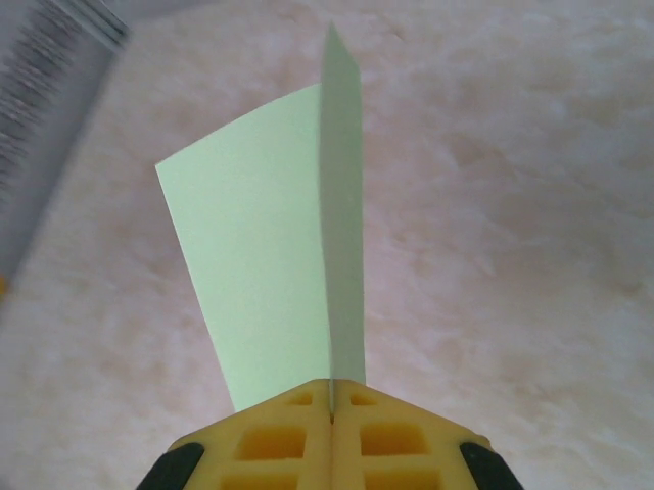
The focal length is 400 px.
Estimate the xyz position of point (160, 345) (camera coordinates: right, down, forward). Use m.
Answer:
(-0.169, 0.098, 0.408)

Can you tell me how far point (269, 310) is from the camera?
122 millimetres

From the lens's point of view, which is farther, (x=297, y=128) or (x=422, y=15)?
(x=422, y=15)

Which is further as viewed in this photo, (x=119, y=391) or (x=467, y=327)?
(x=119, y=391)

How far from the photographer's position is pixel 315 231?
0.381ft

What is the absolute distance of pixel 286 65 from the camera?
458mm

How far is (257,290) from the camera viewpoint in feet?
0.404

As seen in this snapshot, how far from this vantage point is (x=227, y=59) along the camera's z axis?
518 millimetres

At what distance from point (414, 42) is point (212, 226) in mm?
339

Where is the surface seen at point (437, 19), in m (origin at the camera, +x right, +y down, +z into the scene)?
(0.105, -0.218, 0.378)

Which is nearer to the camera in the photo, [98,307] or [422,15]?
[422,15]

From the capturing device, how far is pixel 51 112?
66.4cm

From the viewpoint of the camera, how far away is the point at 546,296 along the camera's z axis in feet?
0.858

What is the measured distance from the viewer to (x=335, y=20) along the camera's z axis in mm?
444

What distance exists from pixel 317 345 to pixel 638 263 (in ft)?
0.761

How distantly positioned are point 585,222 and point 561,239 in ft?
0.060

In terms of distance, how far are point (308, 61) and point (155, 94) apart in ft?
0.857

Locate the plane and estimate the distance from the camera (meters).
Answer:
[276,276], 0.121 meters
